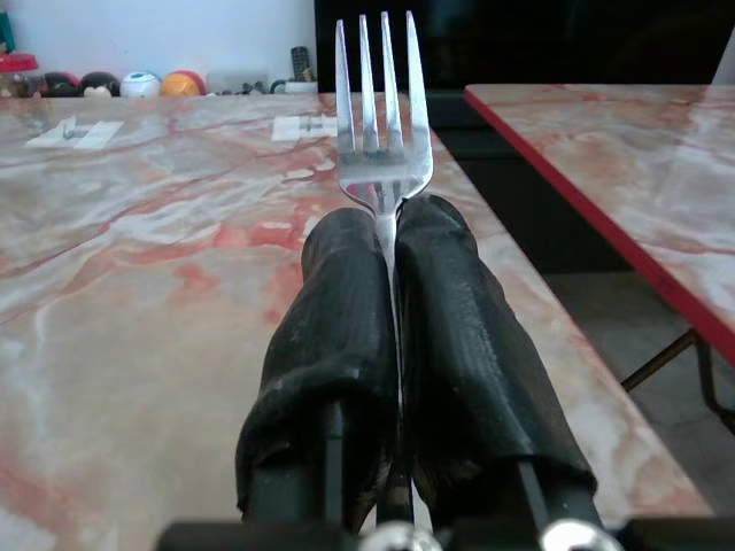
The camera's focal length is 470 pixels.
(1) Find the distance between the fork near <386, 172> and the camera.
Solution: 11.4 centimeters
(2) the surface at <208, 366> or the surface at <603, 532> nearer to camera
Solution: the surface at <603, 532>
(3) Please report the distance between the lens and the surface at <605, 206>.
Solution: 44.2 centimeters
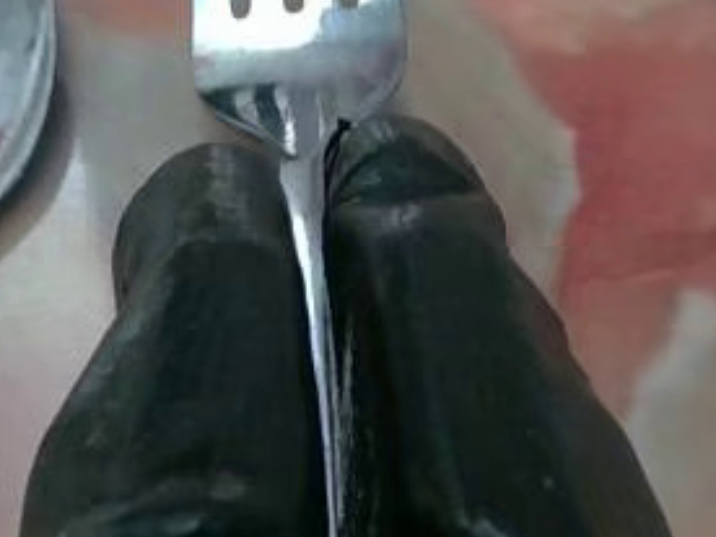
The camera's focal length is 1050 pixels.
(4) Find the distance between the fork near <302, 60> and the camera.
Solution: 12.5 centimeters
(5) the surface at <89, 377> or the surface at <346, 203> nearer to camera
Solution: the surface at <89, 377>
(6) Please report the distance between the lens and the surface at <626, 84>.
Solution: 13.6 centimeters
